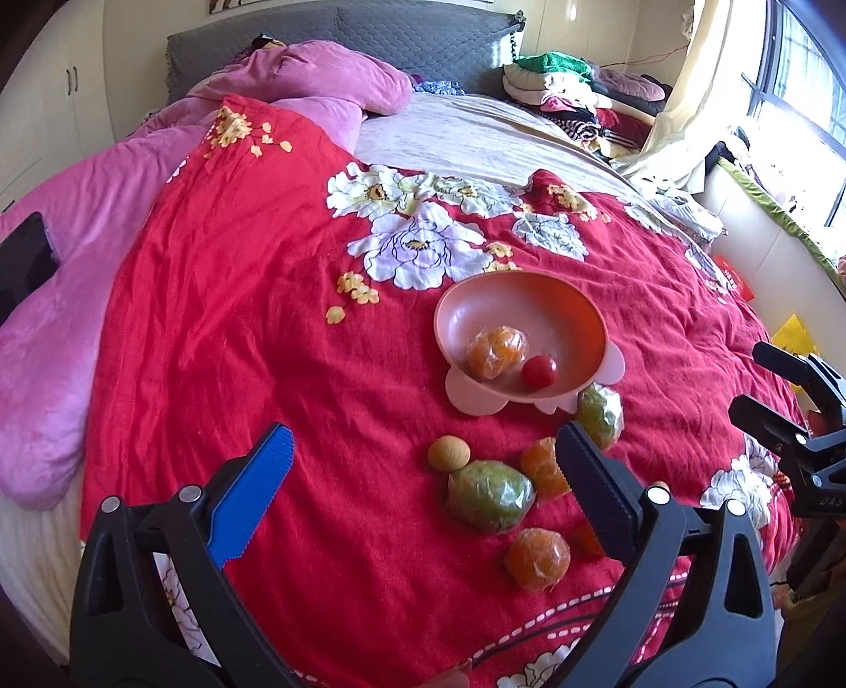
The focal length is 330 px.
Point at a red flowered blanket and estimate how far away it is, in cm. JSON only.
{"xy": [283, 280], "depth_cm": 29.8}
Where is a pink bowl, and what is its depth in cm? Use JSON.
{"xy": [562, 323], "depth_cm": 29.1}
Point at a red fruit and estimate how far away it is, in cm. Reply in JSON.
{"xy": [539, 371], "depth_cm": 24.1}
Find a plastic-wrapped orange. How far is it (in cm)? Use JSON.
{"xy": [539, 555], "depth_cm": 14.6}
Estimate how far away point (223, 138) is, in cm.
25.9
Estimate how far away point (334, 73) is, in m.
0.577
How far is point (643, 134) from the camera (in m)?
1.180
